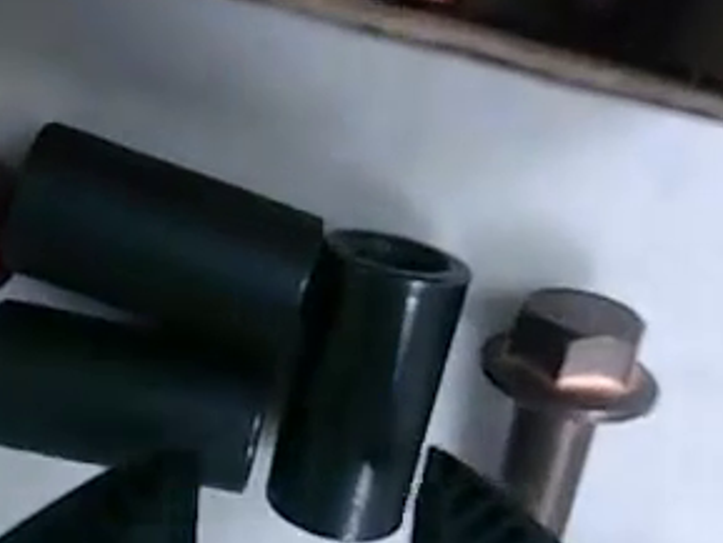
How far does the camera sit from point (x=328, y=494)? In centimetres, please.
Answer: I'd say 13.0 cm.
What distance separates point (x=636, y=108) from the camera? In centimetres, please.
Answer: That's 13.3 cm.
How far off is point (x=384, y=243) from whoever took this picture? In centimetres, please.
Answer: Approximately 13.3 cm.
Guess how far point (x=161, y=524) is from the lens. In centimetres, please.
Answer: Point (x=161, y=524) sits about 11.9 cm away.
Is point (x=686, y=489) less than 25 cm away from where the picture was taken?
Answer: Yes.
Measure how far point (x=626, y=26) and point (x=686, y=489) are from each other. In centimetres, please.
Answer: approx 6.0 cm
